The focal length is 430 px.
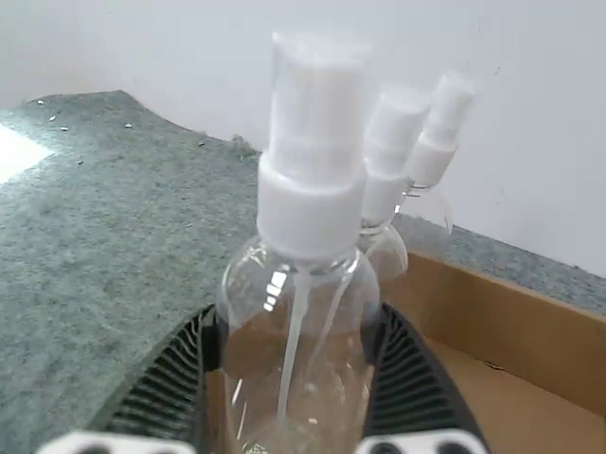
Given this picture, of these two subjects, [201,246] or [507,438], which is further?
[201,246]

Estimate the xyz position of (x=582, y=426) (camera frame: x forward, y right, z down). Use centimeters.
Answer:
(20.4, 13.0, 9.5)

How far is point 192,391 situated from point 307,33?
14.49 inches

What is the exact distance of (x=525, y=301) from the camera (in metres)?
0.209

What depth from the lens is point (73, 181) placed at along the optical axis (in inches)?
14.91

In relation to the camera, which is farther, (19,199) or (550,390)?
(19,199)

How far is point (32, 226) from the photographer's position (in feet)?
1.015

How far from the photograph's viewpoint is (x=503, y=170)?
1.105ft

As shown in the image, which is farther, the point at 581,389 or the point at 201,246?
the point at 201,246

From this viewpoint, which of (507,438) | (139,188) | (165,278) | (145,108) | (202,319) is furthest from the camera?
(145,108)

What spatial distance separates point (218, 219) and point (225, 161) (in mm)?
125

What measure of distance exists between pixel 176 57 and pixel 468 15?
33.2 cm

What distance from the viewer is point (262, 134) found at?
1.517 feet

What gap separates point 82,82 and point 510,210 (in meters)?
0.599

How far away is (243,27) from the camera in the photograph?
16.91 inches

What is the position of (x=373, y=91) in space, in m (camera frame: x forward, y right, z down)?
(0.374, 0.054, -0.119)

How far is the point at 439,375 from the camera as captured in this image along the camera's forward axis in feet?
0.306

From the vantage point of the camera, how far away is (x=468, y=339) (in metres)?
0.233

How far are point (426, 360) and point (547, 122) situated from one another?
27.6 cm

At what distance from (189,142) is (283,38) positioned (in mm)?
161

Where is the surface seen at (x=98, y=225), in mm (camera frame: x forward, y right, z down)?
(320, -159, -2)

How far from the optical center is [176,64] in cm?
50.3

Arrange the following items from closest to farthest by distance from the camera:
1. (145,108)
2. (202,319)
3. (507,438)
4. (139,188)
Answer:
(202,319) → (507,438) → (139,188) → (145,108)
